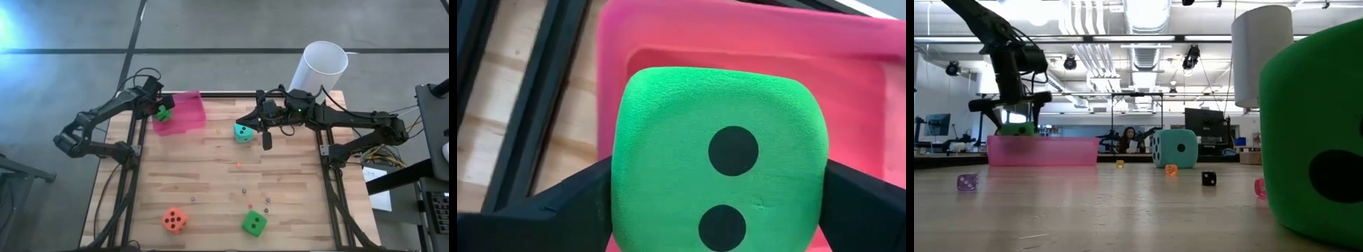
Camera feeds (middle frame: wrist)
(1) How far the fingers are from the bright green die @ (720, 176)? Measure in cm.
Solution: Something like 2.7 centimeters.
